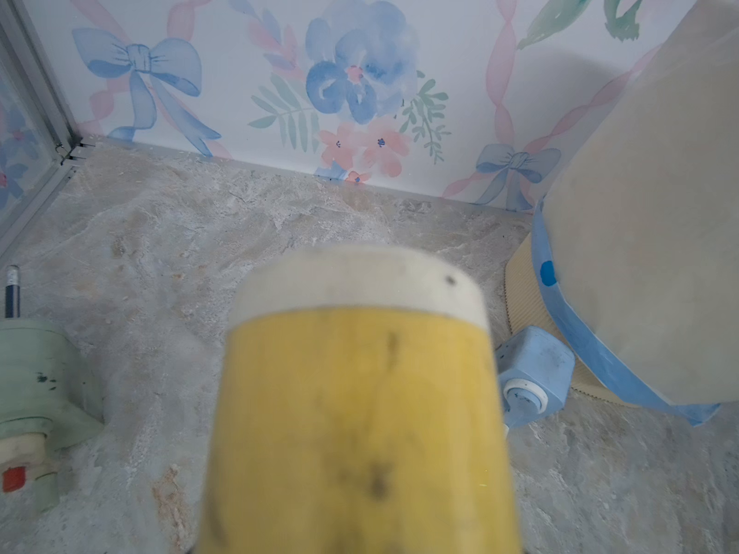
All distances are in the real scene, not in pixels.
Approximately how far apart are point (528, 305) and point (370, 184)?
30.4 cm

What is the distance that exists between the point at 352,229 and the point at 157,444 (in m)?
0.31

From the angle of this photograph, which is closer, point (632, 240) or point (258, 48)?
point (632, 240)

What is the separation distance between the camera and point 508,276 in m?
0.47

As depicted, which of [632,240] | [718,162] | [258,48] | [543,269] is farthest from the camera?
[258,48]

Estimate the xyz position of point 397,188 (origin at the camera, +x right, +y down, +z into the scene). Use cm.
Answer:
(4.9, -14.6, 55.2)

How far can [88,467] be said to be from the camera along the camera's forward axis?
0.22 metres

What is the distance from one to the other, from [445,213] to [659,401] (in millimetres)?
338

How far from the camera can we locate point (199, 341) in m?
0.29

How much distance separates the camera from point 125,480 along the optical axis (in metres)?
0.22

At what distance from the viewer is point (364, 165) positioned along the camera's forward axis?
0.52 metres

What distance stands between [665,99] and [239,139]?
48.2 centimetres

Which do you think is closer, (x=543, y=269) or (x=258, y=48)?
(x=543, y=269)

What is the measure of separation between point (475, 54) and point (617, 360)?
377mm

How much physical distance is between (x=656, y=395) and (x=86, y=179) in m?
0.65

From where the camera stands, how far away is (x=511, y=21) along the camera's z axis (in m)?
0.40

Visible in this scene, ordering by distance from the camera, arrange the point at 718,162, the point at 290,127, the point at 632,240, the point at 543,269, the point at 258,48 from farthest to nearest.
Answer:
1. the point at 290,127
2. the point at 258,48
3. the point at 543,269
4. the point at 632,240
5. the point at 718,162

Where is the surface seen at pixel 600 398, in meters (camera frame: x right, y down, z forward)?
(0.277, 0.137, 0.384)

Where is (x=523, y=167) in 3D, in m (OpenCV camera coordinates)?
(0.263, -0.176, 0.549)

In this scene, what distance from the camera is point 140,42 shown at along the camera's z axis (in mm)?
367

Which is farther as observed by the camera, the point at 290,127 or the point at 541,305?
the point at 290,127

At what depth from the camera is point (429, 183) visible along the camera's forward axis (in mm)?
554

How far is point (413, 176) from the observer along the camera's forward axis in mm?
540
